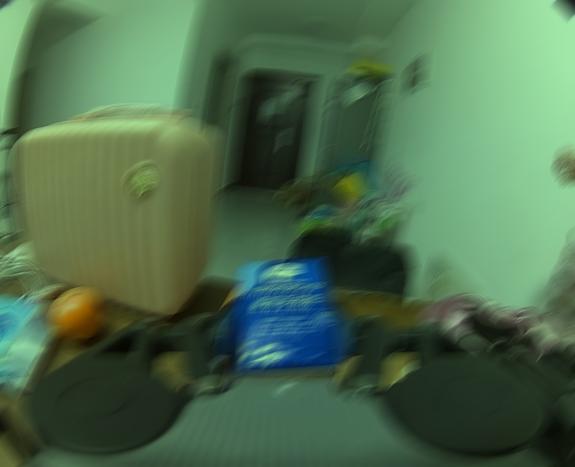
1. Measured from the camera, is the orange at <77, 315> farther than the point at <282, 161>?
No.
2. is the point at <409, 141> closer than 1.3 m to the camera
No.
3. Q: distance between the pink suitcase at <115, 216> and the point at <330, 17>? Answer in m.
3.61 m.
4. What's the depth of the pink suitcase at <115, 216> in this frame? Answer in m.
0.24 m.
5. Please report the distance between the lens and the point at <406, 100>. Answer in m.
1.86 m.
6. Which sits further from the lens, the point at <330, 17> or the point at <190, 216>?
The point at <330, 17>.
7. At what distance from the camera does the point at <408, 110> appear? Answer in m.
1.83 m.
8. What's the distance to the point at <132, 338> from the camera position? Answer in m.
0.08 m.
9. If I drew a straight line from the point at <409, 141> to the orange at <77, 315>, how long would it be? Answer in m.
2.15 m.
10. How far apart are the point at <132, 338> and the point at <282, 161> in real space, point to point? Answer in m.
4.57 m.
